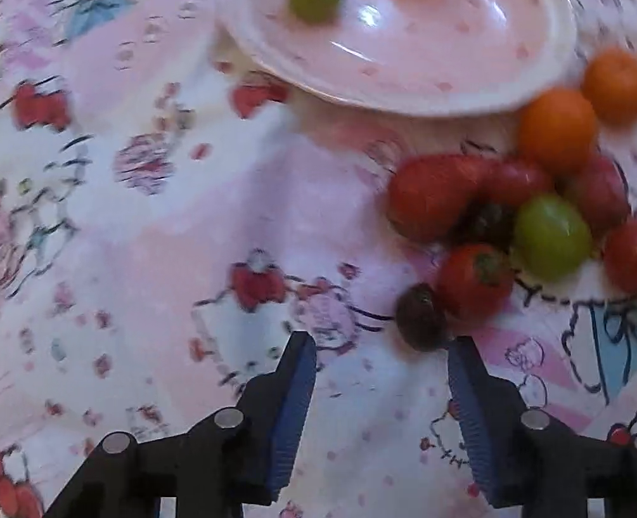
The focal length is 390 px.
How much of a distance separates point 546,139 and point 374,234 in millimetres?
85

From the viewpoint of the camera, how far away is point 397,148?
166 mm

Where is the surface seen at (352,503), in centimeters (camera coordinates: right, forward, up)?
(1.0, 12.8, -9.3)

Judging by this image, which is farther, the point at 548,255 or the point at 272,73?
the point at 272,73

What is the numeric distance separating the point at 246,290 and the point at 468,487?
108 millimetres

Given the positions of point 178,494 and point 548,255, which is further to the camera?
point 548,255

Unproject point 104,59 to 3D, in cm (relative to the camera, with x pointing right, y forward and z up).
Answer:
(-12.8, 18.0, 11.1)

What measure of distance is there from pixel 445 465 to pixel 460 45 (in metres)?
0.202

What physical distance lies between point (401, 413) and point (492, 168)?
106 millimetres

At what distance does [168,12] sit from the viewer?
0.179 meters

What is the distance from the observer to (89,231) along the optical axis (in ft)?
0.501

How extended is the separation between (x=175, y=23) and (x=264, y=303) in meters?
0.160

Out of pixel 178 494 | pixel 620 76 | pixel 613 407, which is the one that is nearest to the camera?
pixel 178 494

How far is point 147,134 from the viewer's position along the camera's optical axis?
0.581ft

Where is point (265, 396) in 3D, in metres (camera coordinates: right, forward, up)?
(-0.014, 0.090, -0.033)

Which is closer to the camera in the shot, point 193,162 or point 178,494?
point 178,494

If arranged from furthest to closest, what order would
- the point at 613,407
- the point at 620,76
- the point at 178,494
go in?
the point at 620,76 → the point at 613,407 → the point at 178,494

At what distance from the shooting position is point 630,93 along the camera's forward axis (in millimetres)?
137

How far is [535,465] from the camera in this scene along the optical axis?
0.059 meters

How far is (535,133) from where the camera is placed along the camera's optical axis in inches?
5.63

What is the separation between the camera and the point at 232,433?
0.247ft

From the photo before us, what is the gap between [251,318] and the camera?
0.147 meters

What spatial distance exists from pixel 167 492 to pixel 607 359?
15.7 cm
